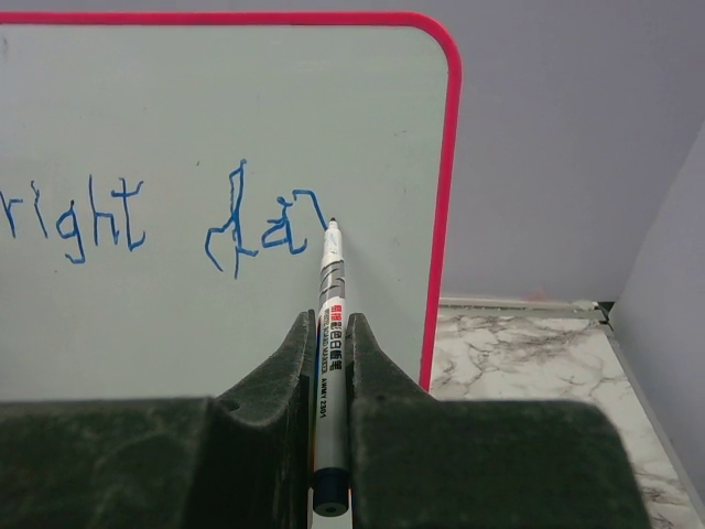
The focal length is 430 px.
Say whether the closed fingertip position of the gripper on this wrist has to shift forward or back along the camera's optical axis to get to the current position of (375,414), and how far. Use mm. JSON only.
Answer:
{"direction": "back", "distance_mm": 114}

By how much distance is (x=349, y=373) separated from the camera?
98 mm

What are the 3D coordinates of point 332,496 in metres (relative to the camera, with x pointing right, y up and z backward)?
(-0.005, -0.046, -0.086)

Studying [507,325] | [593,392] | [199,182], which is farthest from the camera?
[507,325]

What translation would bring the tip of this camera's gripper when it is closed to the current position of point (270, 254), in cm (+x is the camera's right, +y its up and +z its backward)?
(-3.8, 2.6, -7.1)

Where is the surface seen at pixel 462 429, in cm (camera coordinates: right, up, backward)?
(0.8, -1.3, -3.4)

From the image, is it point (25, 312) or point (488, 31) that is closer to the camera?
point (25, 312)

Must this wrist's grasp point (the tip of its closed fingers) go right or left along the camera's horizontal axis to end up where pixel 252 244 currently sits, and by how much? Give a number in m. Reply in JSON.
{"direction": "left", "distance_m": 0.047}

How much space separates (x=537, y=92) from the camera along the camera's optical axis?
456mm

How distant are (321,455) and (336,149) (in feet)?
0.48

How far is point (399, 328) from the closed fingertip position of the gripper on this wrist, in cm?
7.5

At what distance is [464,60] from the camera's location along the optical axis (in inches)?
17.37

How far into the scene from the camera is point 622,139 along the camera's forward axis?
1.578ft

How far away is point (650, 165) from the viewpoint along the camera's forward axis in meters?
0.50

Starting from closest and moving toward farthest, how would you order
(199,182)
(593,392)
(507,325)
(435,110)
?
(435,110), (199,182), (593,392), (507,325)

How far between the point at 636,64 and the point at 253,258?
1.462 feet

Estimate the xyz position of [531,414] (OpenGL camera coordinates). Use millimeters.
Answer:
(14, -12, -35)

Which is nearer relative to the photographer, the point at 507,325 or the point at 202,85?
the point at 202,85

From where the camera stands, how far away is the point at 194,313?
23.5 cm

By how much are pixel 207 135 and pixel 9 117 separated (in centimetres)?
11.3

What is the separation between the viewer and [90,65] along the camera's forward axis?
21.3 cm

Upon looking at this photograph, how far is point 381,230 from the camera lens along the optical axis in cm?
20.8

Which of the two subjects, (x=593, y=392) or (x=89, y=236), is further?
(x=593, y=392)

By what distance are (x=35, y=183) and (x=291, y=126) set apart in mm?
149

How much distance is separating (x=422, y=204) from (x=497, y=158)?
34.7 cm

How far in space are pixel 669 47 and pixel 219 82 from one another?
1.481 feet

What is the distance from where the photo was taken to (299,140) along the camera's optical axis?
0.671 feet
